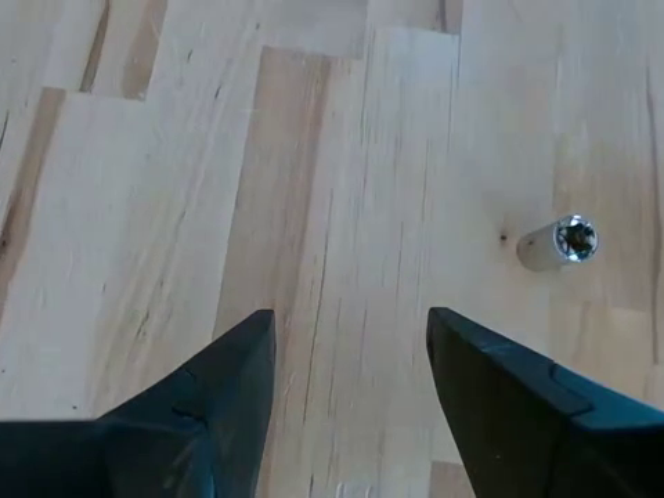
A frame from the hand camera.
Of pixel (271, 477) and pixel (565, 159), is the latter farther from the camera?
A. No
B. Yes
B
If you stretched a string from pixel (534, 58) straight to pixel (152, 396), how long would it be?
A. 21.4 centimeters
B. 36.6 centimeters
A
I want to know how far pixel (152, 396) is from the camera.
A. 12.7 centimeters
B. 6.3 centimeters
B
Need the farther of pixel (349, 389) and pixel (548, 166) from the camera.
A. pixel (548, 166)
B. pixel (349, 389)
A
